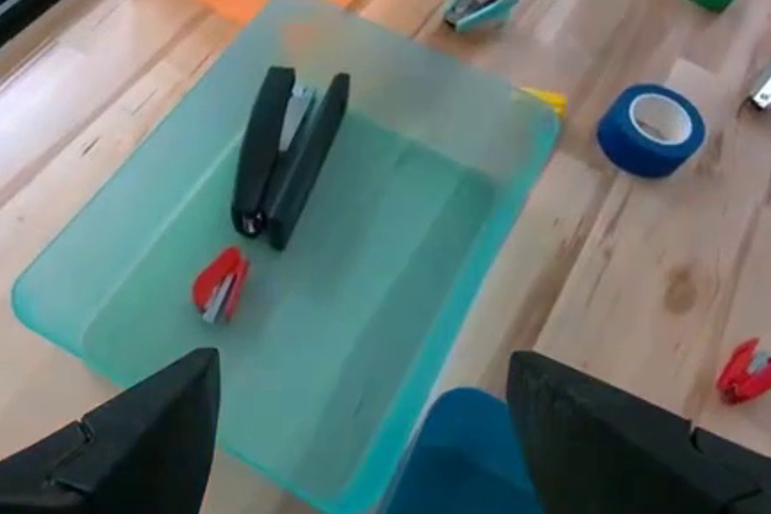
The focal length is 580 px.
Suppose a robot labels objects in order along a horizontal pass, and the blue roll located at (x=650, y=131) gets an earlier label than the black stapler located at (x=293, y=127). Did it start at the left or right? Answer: Right
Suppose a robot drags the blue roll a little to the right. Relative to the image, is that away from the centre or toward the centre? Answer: Away from the centre
